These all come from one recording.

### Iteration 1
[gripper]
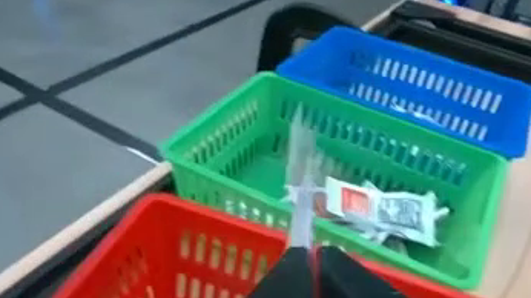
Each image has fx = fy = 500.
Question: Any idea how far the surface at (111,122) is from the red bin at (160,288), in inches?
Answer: 68.9 inches

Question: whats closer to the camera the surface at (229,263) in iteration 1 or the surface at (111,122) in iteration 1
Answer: The surface at (229,263) in iteration 1


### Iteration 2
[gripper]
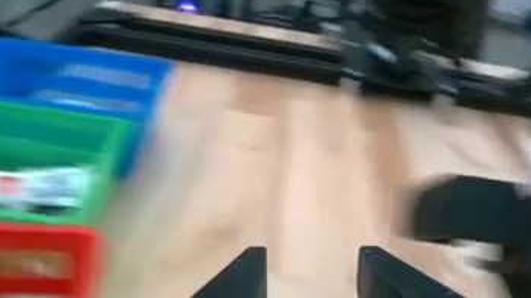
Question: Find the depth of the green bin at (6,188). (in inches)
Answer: 11.7 inches

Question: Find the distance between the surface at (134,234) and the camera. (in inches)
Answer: 12.3 inches

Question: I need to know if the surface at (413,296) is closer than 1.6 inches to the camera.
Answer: Nope

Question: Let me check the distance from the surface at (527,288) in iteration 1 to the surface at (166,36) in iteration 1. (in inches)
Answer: 97.5 inches

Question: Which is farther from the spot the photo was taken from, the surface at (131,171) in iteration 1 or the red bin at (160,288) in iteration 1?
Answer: The surface at (131,171) in iteration 1


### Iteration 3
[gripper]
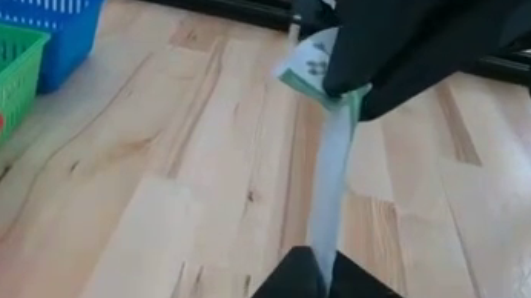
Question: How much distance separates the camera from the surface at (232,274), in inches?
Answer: 10.7 inches

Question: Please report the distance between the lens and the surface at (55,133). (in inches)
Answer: 13.8 inches


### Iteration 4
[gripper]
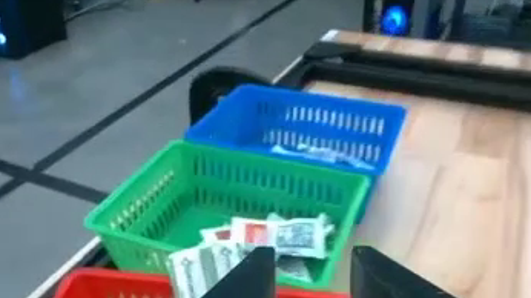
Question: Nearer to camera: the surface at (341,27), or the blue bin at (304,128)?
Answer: The blue bin at (304,128)

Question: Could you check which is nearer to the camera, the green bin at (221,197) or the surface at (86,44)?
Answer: The green bin at (221,197)

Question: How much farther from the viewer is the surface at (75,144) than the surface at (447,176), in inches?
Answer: 71.7 inches

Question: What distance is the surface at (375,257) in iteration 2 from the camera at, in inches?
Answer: 3.8 inches

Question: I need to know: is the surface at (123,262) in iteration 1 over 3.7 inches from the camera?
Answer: Yep

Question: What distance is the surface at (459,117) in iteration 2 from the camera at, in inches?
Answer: 21.5 inches

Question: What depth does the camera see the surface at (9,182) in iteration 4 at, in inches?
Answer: 78.9 inches

